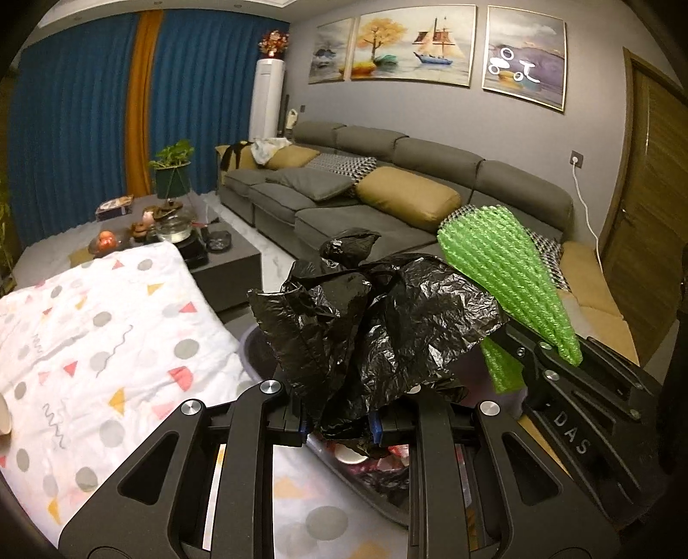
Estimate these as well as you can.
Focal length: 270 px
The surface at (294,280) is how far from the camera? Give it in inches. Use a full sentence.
The surface at (294,280) has a depth from the camera of 3.5 inches.
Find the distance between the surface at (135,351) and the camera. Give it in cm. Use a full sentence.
The estimated depth of the surface at (135,351) from the camera is 22.4 centimetres.
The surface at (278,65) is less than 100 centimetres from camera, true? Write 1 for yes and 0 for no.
0
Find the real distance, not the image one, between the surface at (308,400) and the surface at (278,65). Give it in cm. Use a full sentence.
The surface at (308,400) and the surface at (278,65) are 350.0 centimetres apart.
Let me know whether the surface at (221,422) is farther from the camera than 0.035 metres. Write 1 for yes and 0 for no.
1
